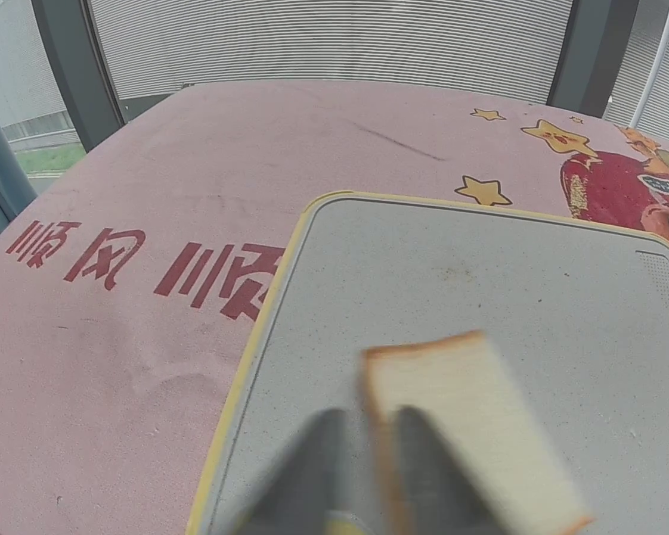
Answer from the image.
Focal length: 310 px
Q1. Distance of the surface at <607, 139> from the lens? Roughly is fine. Answer in a sentence.
A1. By my estimate, the surface at <607, 139> is 0.28 m from the camera.

Q2. Which one is more in the foreground, the surface at <586, 335> or the surface at <331, 242>? Answer in a sentence.
A2. Between the surface at <586, 335> and the surface at <331, 242>, the lens is nearest to the surface at <586, 335>.

Q3. camera-to-surface at <197, 236> minus camera-to-surface at <573, 459>? Roughly is fine. Answer in a sentence.
A3. The extra depth of the surface at <197, 236> over the surface at <573, 459> is 0.10 m.

Q4. Does the gap between the lens and the surface at <536, 137> exceed 0.2 m? (Y/N)
A4. Y

